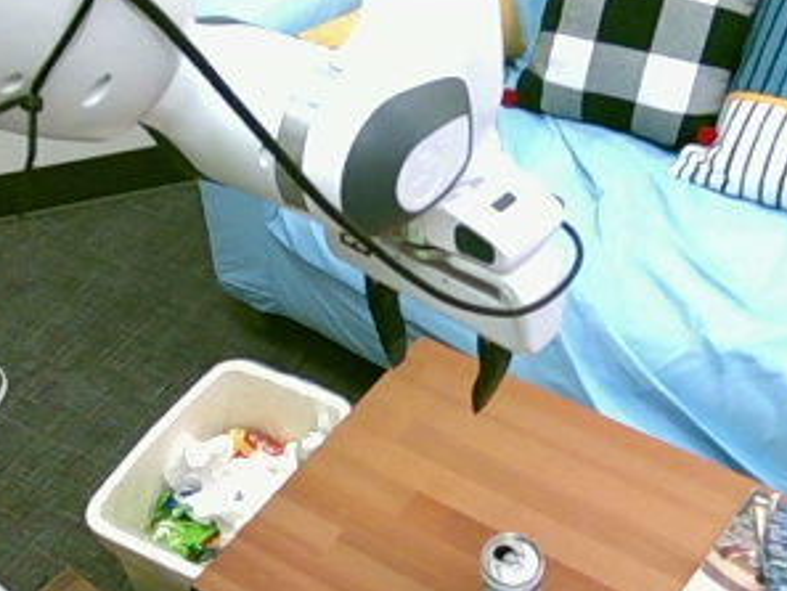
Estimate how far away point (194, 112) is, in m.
0.600
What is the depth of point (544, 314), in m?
0.712
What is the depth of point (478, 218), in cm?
67.4
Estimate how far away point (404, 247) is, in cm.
76.0
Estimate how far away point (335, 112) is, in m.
0.567
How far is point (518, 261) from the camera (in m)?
0.676
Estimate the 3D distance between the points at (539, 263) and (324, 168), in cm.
18.4
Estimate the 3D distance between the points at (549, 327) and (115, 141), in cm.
38.3
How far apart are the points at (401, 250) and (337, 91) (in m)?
0.205
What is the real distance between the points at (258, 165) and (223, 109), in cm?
3.7
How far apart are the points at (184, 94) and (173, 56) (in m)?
0.021
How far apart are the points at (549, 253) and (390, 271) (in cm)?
13.7
